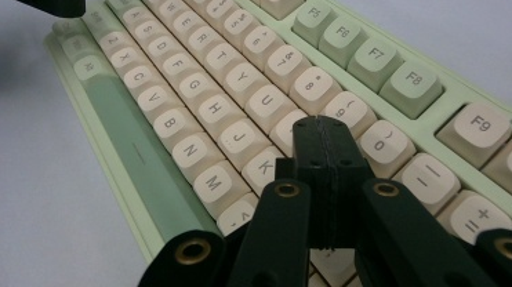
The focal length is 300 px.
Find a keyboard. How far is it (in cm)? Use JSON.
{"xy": [213, 53], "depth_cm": 15.0}
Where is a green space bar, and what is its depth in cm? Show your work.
Position in the image: (178, 214)
Edges: (128, 173), (165, 149)
Span in the image = √((165 − 128)² + (173 − 149)²) = 44 px
Real span ≈ 1.8 cm
Distance = focal length × real span ÷ span in the image = 300 × 1.8 ÷ 44 = 12.3 cm
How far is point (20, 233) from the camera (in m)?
0.150
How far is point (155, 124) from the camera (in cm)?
13.5
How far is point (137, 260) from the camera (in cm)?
13.5
